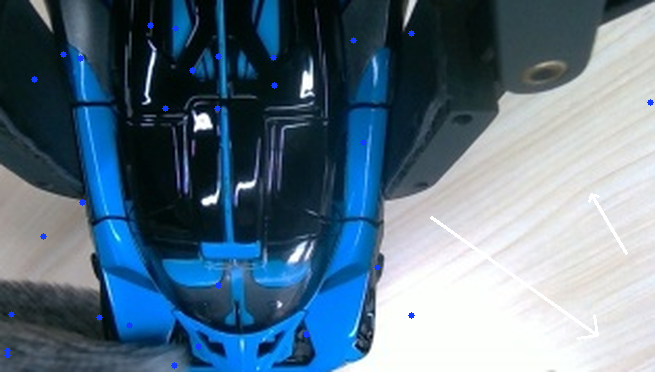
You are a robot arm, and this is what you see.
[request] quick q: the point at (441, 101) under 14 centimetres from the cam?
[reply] yes
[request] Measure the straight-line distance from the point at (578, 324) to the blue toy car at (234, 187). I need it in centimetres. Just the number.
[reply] 24.0
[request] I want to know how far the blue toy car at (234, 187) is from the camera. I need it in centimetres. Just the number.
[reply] 7.4
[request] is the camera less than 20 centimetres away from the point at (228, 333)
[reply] yes
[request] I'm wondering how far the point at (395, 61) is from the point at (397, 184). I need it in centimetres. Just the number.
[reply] 2.2
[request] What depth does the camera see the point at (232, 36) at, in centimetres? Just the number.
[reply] 6.7
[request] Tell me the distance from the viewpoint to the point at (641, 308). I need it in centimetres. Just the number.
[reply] 24.6
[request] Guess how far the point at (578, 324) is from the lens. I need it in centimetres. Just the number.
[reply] 25.0
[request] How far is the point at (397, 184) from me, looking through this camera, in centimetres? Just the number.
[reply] 8.7
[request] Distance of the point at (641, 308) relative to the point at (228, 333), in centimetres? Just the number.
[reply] 23.7
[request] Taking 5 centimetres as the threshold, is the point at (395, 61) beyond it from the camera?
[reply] yes
